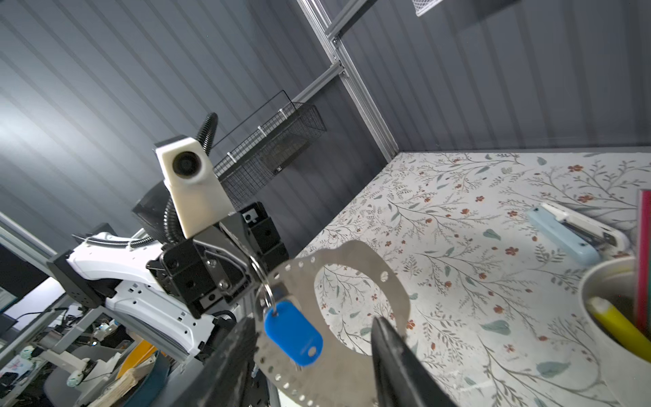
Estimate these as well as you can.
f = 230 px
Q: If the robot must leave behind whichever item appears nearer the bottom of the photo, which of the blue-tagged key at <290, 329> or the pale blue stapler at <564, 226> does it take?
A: The pale blue stapler.
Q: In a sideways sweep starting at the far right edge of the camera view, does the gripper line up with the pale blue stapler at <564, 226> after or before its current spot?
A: Before.
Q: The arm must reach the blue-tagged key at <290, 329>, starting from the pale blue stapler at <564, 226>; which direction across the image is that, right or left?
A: Left.
